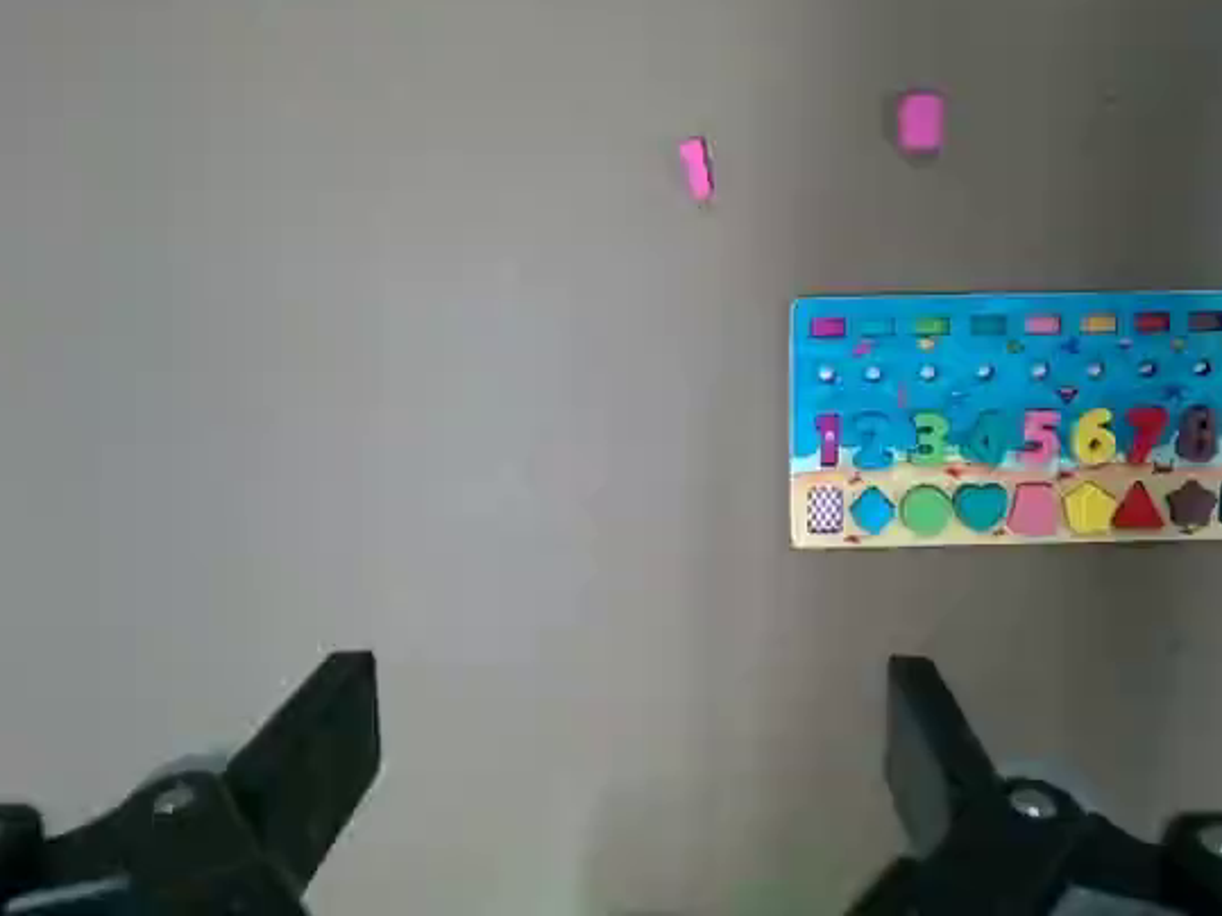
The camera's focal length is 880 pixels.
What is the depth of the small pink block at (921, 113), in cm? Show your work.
True span ~ 3.9 cm
Opposite edges: (921, 91), (921, 153)
Span in the image = 153 - 91 = 62 px
Depth = focal length * true span / span in the image = 880 * 3.9 / 62 = 55.4 cm
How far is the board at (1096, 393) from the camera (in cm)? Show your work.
True span ~ 17.9 cm
Opposite edges: (1095, 294), (1099, 541)
Span in the image = sqrt((1099 - 1095)**2 + (541 - 294)**2) = 247 px
Depth = focal length * true span / span in the image = 880 * 17.9 / 247 = 63.8 cm
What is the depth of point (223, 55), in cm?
57.8
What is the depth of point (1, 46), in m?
0.577
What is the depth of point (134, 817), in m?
0.095
